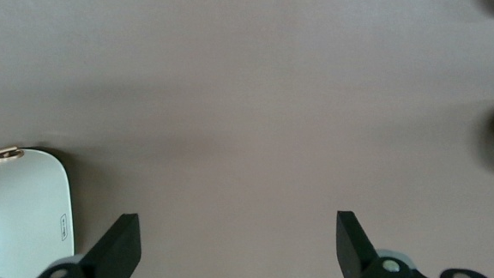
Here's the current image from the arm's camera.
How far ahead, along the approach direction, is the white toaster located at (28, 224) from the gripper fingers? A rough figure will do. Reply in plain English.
The axial distance from the jaws to the white toaster located at (28, 224) is 10 inches.
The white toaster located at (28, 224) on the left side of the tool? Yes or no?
Yes
